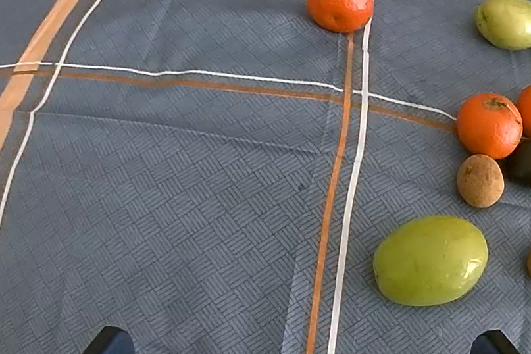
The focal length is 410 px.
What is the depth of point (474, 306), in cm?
18.0
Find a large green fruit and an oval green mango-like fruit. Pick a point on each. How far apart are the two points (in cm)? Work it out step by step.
Large green fruit: at (512, 22), depth ≈ 20.5 cm
Oval green mango-like fruit: at (431, 260), depth ≈ 15.9 cm
Offset across the image ≈ 15.7 cm
Depth offset = 20.5 − 15.9 = 4.6 cm
Distance = √(offset across the image² + depth offset²) = √(15.7² + 4.6²) = 16.4 cm
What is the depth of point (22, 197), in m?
0.198
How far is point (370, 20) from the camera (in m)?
0.235
